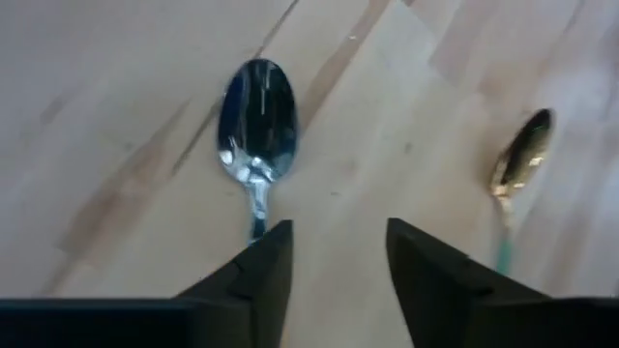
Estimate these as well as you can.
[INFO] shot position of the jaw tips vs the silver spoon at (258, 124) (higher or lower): lower
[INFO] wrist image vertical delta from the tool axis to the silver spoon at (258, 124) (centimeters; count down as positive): -3
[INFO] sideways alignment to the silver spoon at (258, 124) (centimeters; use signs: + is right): -3
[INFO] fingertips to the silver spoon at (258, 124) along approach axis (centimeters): 4
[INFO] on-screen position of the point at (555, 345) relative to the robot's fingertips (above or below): below
